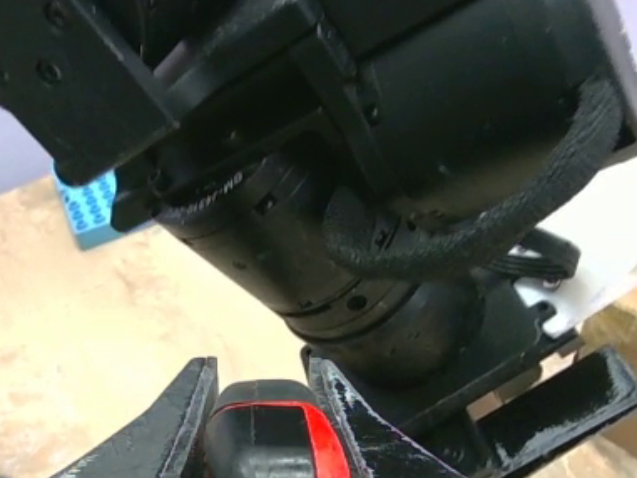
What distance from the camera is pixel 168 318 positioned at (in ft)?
1.596

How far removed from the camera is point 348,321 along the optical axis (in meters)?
0.194

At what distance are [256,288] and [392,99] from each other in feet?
0.225

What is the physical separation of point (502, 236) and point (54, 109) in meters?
0.096

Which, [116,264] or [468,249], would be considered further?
[116,264]

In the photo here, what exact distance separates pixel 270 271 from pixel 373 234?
3.0cm

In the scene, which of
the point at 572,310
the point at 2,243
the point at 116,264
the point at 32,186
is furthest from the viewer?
the point at 32,186

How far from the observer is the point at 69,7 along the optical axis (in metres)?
0.125

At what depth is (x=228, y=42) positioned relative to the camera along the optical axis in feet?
0.458

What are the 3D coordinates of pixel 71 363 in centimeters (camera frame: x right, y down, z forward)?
(-17.8, 8.9, 45.7)

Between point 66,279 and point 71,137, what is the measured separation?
0.421 m

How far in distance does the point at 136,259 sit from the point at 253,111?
41.6 centimetres

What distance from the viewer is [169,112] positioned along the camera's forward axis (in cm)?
13.5

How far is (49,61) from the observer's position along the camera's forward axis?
13.3 centimetres

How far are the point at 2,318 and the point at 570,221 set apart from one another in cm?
44.1

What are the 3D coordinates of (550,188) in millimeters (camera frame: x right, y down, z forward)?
(43, -9, 126)

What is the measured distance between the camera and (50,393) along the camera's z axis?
1.433 feet

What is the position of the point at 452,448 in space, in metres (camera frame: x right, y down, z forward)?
(0.045, 0.070, 0.217)

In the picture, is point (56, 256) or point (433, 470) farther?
point (56, 256)

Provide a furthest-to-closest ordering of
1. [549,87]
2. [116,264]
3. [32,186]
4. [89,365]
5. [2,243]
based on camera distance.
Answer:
1. [32,186]
2. [2,243]
3. [116,264]
4. [89,365]
5. [549,87]

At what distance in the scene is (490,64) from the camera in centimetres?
13.2

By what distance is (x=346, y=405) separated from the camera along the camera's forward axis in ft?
0.361

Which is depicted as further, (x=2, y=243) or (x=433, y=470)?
(x=2, y=243)
